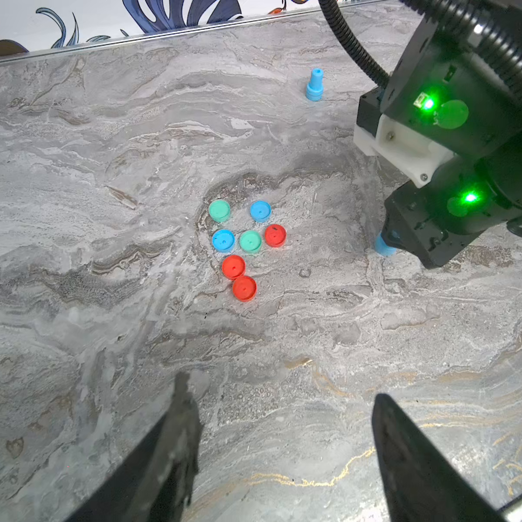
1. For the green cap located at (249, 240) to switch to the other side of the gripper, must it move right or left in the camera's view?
Right
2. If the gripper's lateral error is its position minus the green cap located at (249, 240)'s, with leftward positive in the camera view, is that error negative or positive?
Negative
